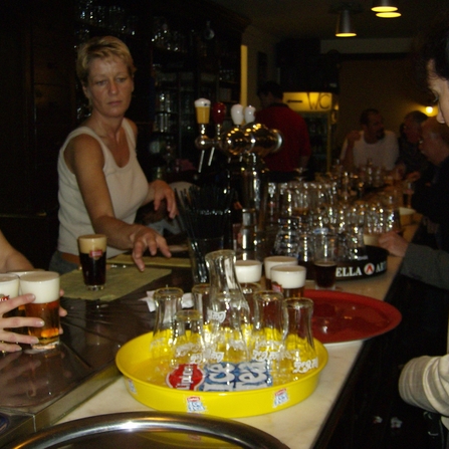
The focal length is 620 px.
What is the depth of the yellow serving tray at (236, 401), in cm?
106.2
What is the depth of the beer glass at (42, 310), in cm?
112.2
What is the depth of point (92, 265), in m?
1.530
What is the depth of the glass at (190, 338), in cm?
111.4
